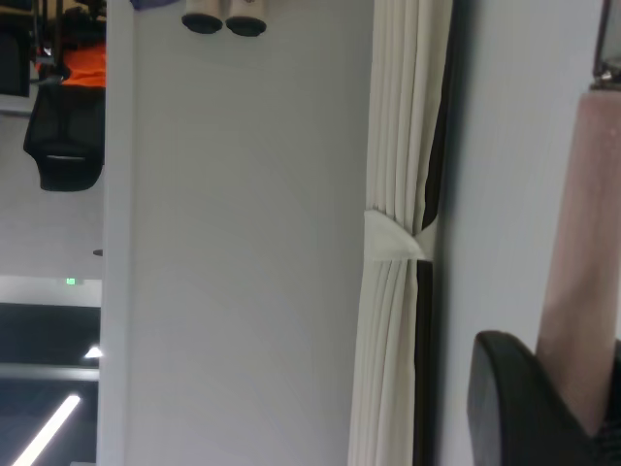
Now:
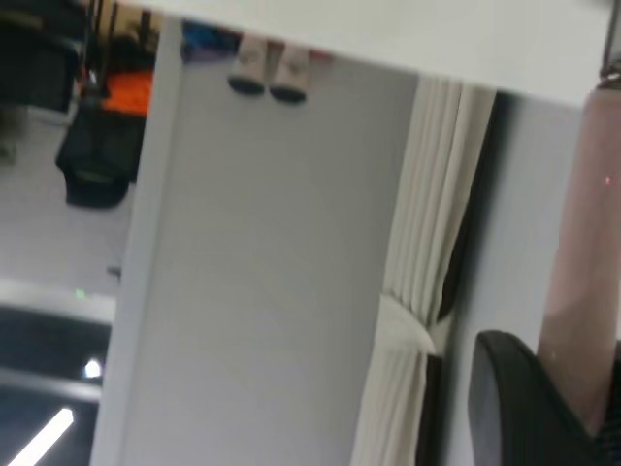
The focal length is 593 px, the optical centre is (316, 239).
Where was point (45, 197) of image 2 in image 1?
[19, 188]
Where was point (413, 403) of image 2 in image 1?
[409, 310]
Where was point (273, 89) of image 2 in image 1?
[229, 23]
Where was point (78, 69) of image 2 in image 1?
[31, 50]
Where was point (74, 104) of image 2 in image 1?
[34, 87]
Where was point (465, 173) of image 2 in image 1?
[432, 74]
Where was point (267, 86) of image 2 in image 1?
[223, 21]
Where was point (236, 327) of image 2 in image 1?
[227, 266]
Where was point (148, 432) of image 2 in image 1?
[156, 379]
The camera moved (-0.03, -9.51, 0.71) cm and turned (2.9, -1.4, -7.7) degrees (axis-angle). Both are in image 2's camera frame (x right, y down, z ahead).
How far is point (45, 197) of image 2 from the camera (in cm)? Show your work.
In image 1: (19, 188)
Lens distortion: small
With the camera's turn undone = (19, 188) rotated by (-2.9, 1.4, 7.7) degrees = (46, 181)
Disparity in y = 181 − 197 = -16 px
Pixels from centre = 181 − 239 = -58 px
Depth = (focal length × move down − pixels from centre × move ahead) ÷ disparity = (593 × (-9.51) − (-58) × 0.71) ÷ (-16) = (-5639.43 − (-41.18)) ÷ (-16) = -5598.25 ÷ (-16) = 349.9 cm
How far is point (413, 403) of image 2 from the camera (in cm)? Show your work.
In image 1: (409, 310)
Lens distortion: small
With the camera's turn undone = (409, 310) rotated by (-2.9, 1.4, 7.7) degrees = (412, 354)
Disparity in y = 354 − 403 = -49 px
Pixels from centre = 354 − 239 = 115 px
Depth = (focal length × move down − pixels from centre × move ahead) ÷ disparity = (593 × (-9.51) − 115 × 0.71) ÷ (-49) = (-5639.43 − 81.65) ÷ (-49) = -5721.08 ÷ (-49) = 116.8 cm
